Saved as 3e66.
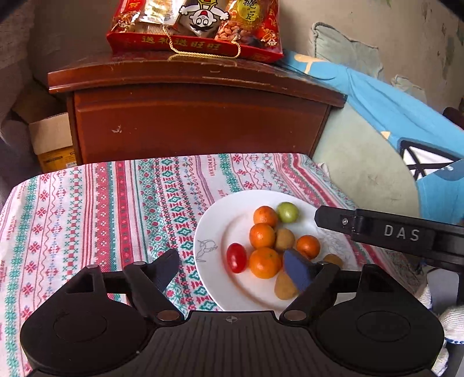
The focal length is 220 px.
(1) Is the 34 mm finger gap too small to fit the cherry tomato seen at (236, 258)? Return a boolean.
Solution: false
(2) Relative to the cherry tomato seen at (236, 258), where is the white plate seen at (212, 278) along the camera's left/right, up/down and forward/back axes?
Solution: 23 mm to the left / 16 mm down / 17 mm back
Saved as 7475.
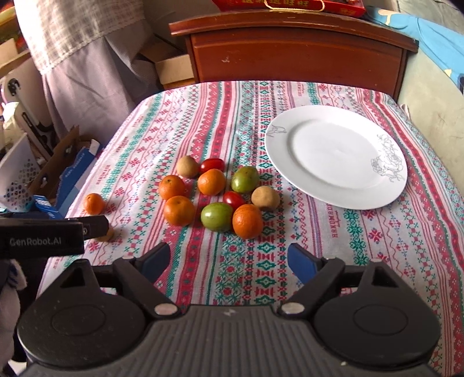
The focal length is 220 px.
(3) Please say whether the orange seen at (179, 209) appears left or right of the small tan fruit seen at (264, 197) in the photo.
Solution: left
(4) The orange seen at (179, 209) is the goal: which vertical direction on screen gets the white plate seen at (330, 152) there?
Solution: down
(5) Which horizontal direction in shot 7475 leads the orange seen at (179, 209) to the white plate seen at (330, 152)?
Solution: right
